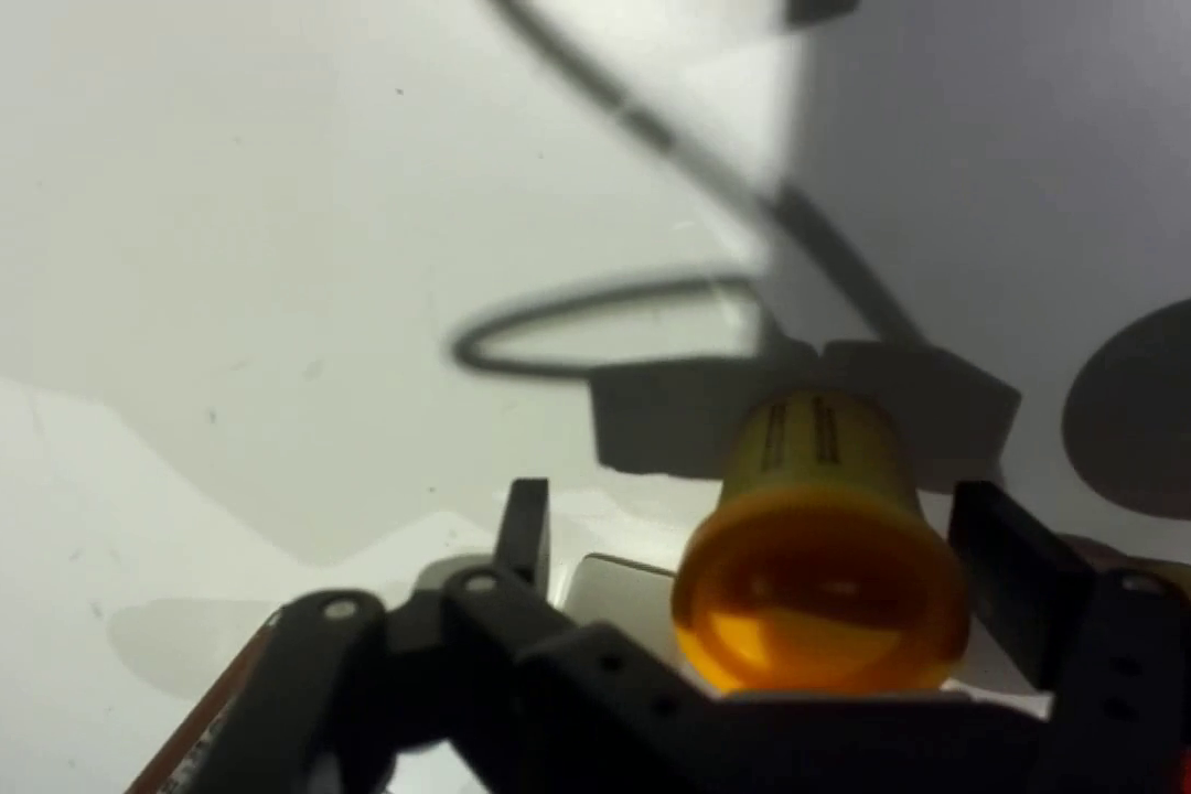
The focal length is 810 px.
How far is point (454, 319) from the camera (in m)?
0.19
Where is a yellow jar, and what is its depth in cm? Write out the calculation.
Position in the image: (821, 545)
Edges: (688, 542), (944, 542)
Apparent size = 944 - 688 = 256 px
True size ≈ 4.4 cm
Depth = focal length * true size / apparent size = 810 * 4.4 / 256 = 13.9 cm
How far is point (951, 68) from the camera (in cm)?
14.3
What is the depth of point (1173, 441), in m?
0.17
